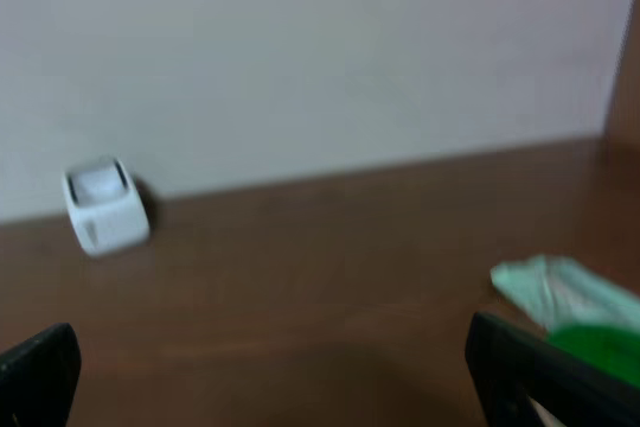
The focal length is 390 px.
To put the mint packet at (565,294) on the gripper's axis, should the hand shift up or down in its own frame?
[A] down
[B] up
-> A
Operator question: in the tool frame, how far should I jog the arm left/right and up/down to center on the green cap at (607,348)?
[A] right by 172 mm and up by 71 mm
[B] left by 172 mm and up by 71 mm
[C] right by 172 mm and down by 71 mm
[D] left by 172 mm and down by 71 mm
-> C
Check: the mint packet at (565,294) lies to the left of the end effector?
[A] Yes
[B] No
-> B
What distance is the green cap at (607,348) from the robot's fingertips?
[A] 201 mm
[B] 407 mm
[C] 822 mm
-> A
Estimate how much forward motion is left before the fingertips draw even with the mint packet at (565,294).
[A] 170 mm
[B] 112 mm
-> A
